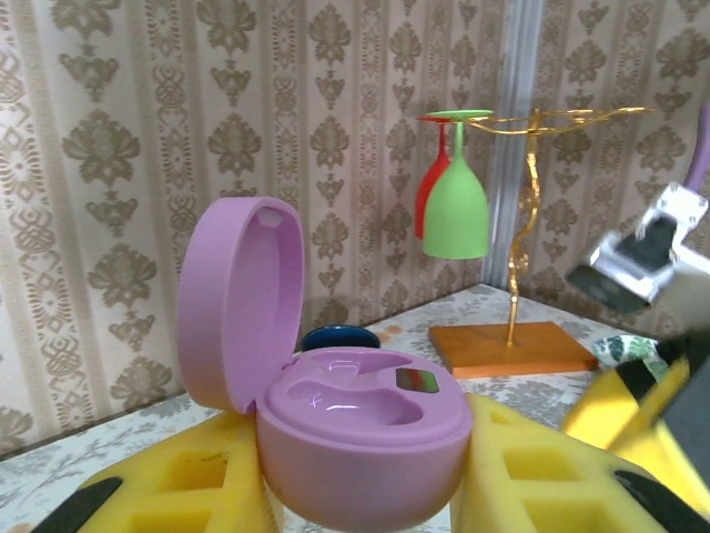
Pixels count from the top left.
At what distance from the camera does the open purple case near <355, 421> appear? around 67 millimetres
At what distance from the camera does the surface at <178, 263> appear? around 507 millimetres
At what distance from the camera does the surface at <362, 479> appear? around 63 millimetres
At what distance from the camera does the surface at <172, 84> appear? around 456 millimetres
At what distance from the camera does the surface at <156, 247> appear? around 488 millimetres
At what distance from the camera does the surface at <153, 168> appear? around 465 millimetres
